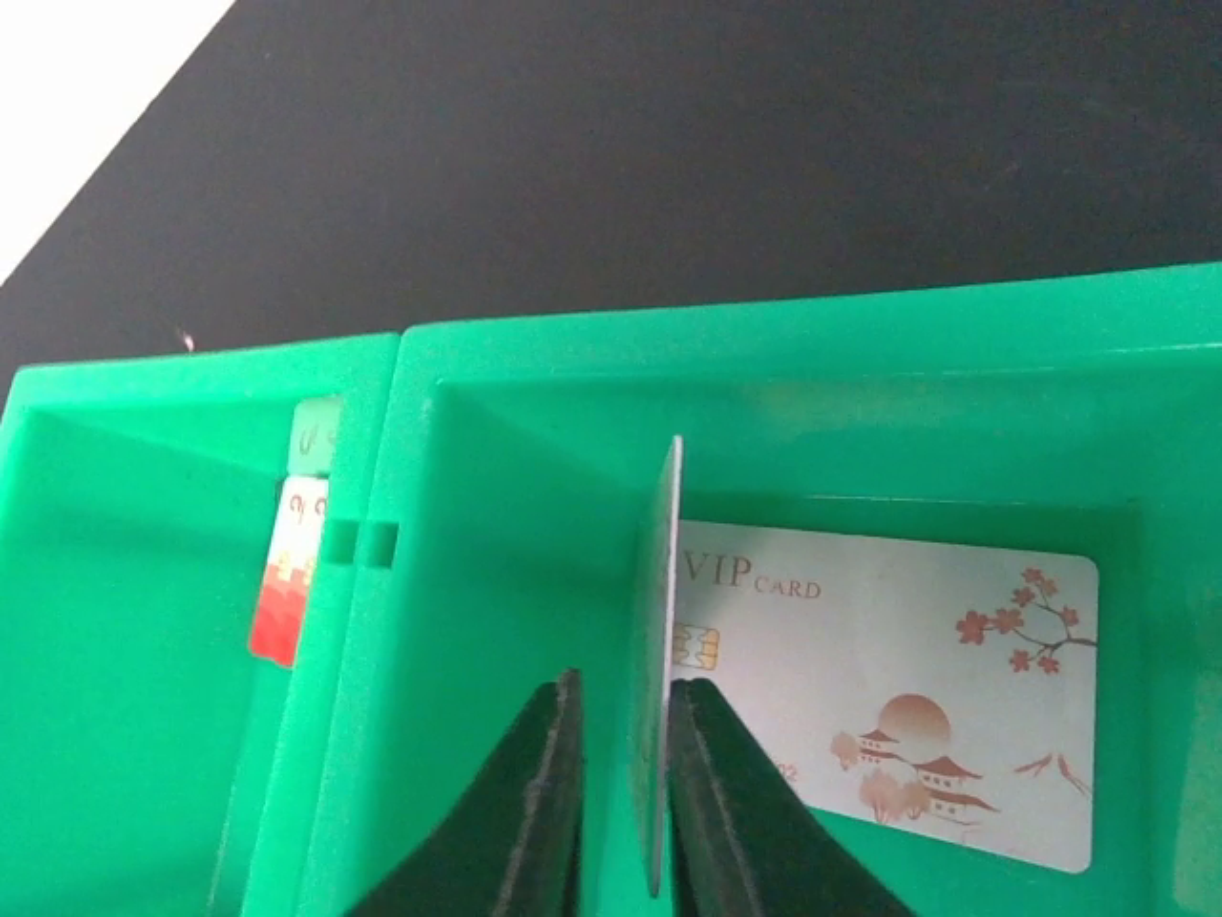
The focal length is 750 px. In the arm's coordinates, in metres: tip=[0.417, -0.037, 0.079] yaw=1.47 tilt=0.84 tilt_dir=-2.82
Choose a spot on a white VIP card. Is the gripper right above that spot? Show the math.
White VIP card: pixel (898, 707)
Where the gripper would land: (760, 709)
Error right in the picture ≈ 0.027 m
Error up in the picture ≈ 0.001 m
Picture right, in the arm's axes = (cos(yaw), sin(yaw)) = (cos(1.47), sin(1.47)) = (0.101, 0.995)
Picture up, in the arm's axes = (-sin(yaw), cos(yaw)) = (-0.995, 0.101)
Move = error right * picture right + error up * picture up = 0.027 * (0.101, 0.995) + 0.001 * (-0.995, 0.101) = (0.002, 0.027) m
Target = tip + move = (0.417, -0.037) + (0.002, 0.027) = (0.419, -0.010) m
Length of the move = sqrt(0.002^2 + 0.027^2) = 0.027 m
Lined up (within 0.02 m)? 0.027 >= 0.02, so no
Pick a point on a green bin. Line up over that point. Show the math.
Green bin: pixel (764, 354)
Where the gripper would land: (760, 709)
Error right in the picture ≈ 0.023 m
Error up in the picture ≈ 0.044 m
Picture right, in the arm's axes = (cos(yaw), sin(yaw)) = (cos(1.47), sin(1.47)) = (0.101, 0.995)
Picture up, in the arm's axes = (-sin(yaw), cos(yaw)) = (-0.995, 0.101)
Move = error right * picture right + error up * picture up = 0.023 * (0.101, 0.995) + 0.044 * (-0.995, 0.101) = (-0.041, 0.027) m
Target = tip + move = (0.417, -0.037) + (-0.041, 0.027) = (0.376, -0.010) m
Length of the move = sqrt((-0.041)^2 + 0.027^2) = 0.049 m
Lined up before moving (within 0.02 m)? 0.049 >= 0.02, so no
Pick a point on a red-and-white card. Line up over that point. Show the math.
Red-and-white card: pixel (287, 583)
Where the gripper would land: (760, 709)
Error right in the picture ≈ -0.136 m
Error up in the picture ≈ 0.033 m
Picture right, in the arm's axes = (cos(yaw), sin(yaw)) = (cos(1.47), sin(1.47)) = (0.101, 0.995)
Picture up, in the arm's axes = (-sin(yaw), cos(yaw)) = (-0.995, 0.101)
Move = error right * picture right + error up * picture up = -0.136 * (0.101, 0.995) + 0.033 * (-0.995, 0.101) = (-0.047, -0.132) m
Target = tip + move = (0.417, -0.037) + (-0.047, -0.132) = (0.370, -0.169) m
Length of the move = sqrt((-0.047)^2 + (-0.132)^2) = 0.140 m
Lined up before moving (within 0.02 m)? 0.140 >= 0.02, so no
